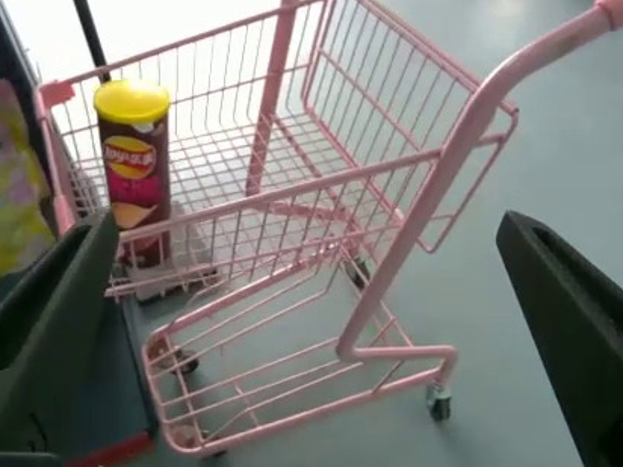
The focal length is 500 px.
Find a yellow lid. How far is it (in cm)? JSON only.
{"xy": [133, 102], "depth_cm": 44.2}
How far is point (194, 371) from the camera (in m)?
1.159
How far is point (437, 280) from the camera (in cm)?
135.0
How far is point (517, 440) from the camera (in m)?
1.076
